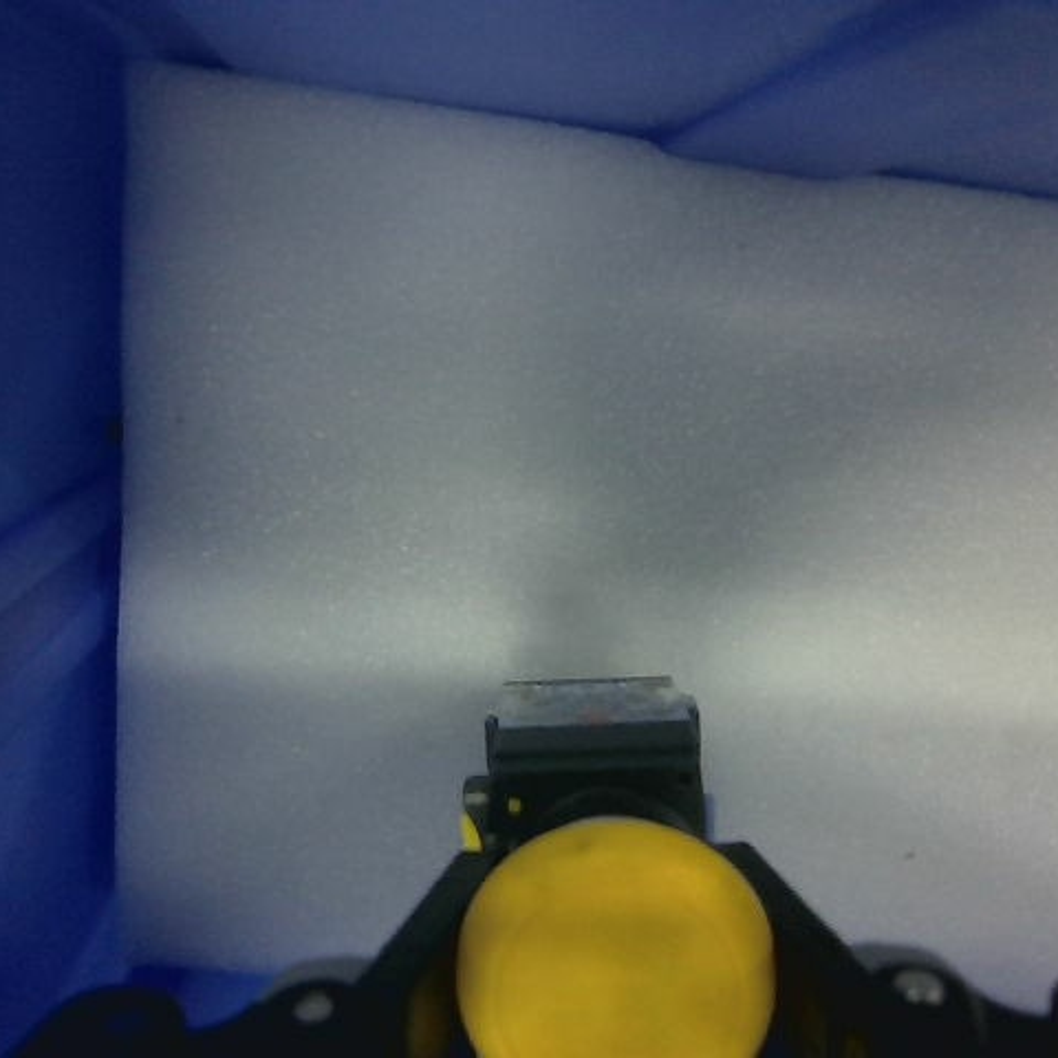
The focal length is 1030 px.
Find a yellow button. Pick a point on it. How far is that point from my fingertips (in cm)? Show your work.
Where the fingertips would meet: pixel (600, 898), depth ≈ 16.0 cm
Yellow button: pixel (616, 937), depth ≈ 11.5 cm
Ahead = object depth − fingertip depth = 11.5 − 16.0 = -4.5 cm
Right of the fingertips ≈ -0.2 cm
Down from the fingertips ≈ -1.2 cm
Distance = √(ahead² + right² + down²) = √((-4.5)² + (-0.2)² + (-1.2)²) = 4.7 cm
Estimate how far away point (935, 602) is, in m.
0.204
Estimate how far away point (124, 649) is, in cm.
19.4
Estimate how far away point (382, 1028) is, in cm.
10.3
